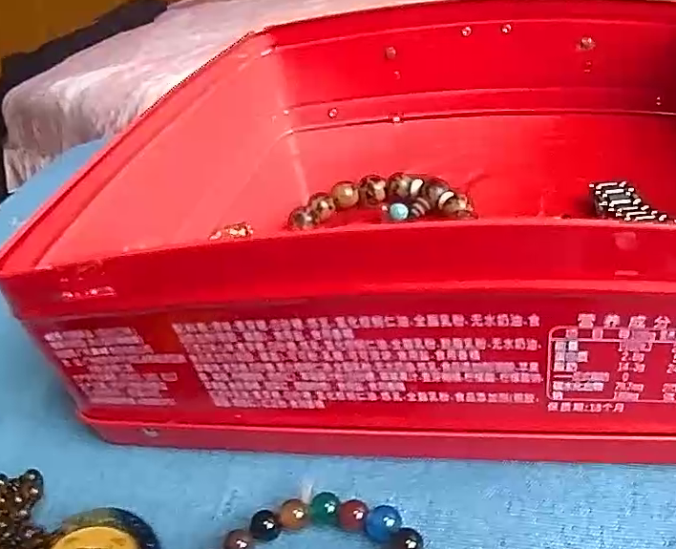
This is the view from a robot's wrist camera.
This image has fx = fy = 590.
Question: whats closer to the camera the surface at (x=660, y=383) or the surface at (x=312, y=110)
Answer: The surface at (x=660, y=383)

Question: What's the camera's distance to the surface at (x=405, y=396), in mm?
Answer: About 127 mm

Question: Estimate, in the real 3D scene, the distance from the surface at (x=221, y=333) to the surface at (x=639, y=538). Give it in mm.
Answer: About 105 mm

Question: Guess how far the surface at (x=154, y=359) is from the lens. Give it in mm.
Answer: About 139 mm

